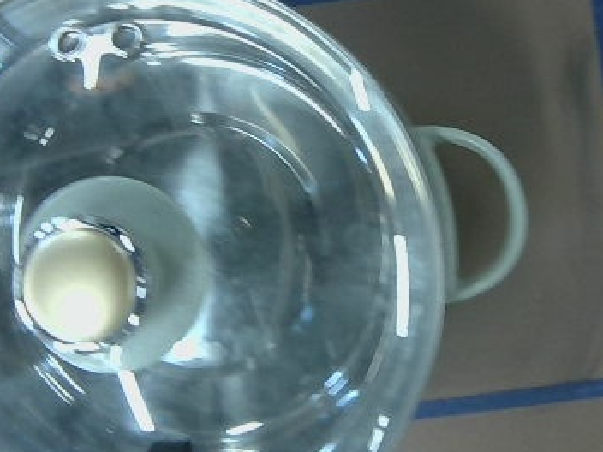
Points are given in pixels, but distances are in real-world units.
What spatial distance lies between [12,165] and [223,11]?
0.121m

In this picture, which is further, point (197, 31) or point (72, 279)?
point (197, 31)

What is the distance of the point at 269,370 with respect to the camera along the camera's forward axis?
35.6 centimetres

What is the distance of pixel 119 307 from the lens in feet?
0.928

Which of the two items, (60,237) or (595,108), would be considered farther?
(595,108)

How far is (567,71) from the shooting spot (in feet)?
1.412

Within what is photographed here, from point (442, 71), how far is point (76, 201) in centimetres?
22.5

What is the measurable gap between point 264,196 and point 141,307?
0.081 m

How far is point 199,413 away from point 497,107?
0.748ft

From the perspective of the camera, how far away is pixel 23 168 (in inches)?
14.36

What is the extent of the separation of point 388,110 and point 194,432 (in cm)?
16.5

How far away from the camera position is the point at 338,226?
0.339 meters

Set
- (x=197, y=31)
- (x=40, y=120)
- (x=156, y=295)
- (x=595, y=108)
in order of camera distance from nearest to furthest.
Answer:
(x=156, y=295), (x=197, y=31), (x=40, y=120), (x=595, y=108)

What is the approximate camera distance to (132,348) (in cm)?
30.7

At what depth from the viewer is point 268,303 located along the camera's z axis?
1.161 feet

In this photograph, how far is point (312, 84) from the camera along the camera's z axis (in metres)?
0.324

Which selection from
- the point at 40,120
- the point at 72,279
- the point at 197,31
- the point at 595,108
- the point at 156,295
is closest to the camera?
the point at 72,279

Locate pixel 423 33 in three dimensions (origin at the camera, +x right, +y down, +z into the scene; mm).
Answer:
(69, -110, 439)

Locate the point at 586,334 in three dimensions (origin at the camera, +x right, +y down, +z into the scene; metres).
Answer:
(0.161, 0.062, 0.442)

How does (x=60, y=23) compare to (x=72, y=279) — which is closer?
(x=72, y=279)

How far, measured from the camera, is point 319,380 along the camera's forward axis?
34.8 cm

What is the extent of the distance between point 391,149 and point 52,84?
0.152m

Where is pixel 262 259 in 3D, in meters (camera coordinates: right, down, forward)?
(-0.017, 0.014, 0.353)
